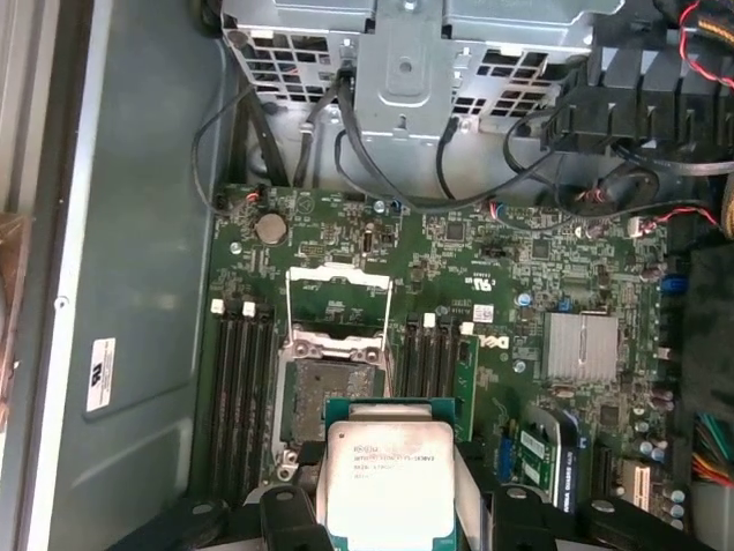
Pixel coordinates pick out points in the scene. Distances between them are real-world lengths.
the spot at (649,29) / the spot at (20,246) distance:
417 millimeters
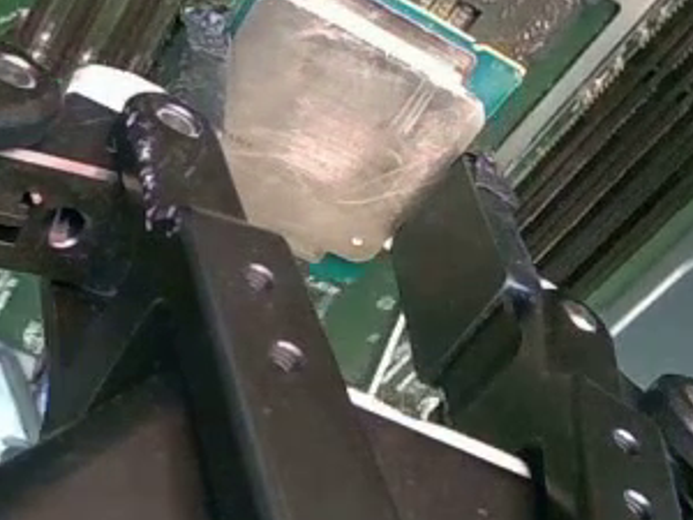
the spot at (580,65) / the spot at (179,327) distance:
151 millimeters
